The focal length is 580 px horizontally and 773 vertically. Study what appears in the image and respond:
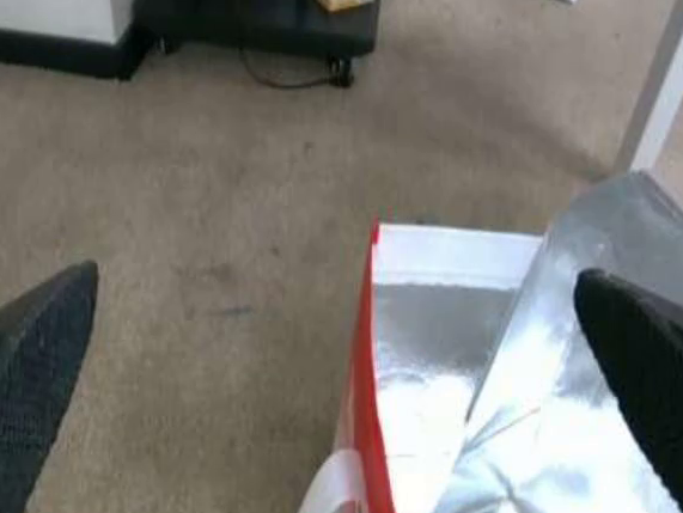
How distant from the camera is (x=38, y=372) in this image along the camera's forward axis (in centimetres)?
8.7

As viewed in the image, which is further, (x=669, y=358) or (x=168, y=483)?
(x=168, y=483)

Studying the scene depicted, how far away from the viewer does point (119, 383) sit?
1.945 ft

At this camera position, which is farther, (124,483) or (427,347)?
(124,483)

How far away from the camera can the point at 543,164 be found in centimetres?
91.7

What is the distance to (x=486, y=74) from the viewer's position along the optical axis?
1.07 m

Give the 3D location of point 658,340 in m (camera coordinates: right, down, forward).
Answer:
(0.053, 0.011, 0.102)

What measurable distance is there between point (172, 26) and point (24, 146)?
11.38 inches

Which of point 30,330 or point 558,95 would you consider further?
point 558,95

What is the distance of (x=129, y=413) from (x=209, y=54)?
60.3 centimetres

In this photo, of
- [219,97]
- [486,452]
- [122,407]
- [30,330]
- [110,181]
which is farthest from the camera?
[219,97]

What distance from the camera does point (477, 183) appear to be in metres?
0.87

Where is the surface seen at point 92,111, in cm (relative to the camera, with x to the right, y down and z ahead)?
(-39.8, -17.3, 88.7)

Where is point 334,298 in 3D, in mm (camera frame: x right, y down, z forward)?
(-11, 38, 703)

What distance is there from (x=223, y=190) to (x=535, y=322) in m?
0.55

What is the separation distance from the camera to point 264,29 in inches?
37.41

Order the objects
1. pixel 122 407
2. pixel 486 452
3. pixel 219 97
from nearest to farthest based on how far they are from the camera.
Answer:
pixel 486 452 → pixel 122 407 → pixel 219 97

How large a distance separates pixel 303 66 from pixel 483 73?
32.7 centimetres

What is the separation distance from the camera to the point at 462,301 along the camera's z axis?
12.63 inches

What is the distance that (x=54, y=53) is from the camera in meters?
0.93

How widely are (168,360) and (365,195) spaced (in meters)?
0.34

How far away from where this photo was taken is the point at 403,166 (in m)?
0.88

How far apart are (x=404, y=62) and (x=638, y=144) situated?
16.11 inches
